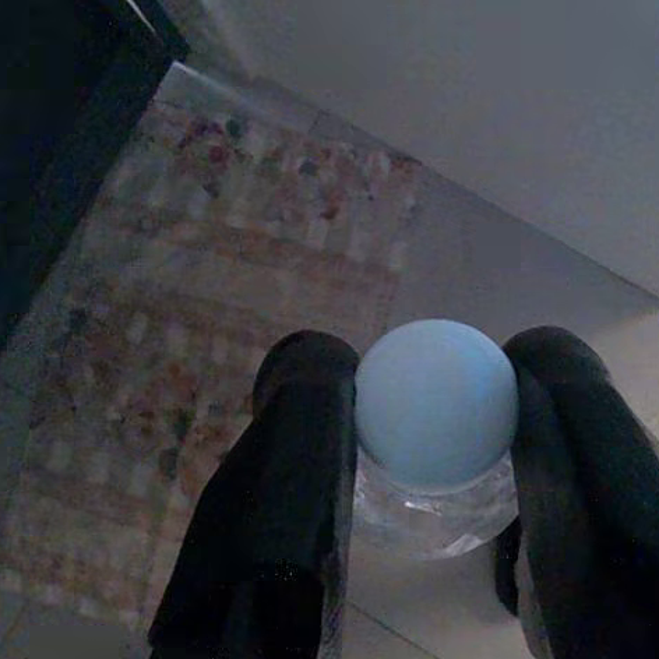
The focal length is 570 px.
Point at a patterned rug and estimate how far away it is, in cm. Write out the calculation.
Position in the image: (239, 231)
Opposite edges: (135, 627), (276, 128)
Size in the image = √((276 - 135)² + (627 - 128)²) = 519 px
Physical size ≈ 62.0 cm
Depth = focal length × physical size / size in the image = 570 × 62.0 / 519 = 68.1 cm
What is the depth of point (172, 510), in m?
0.669
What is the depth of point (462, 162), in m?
0.595
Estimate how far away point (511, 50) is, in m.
0.358
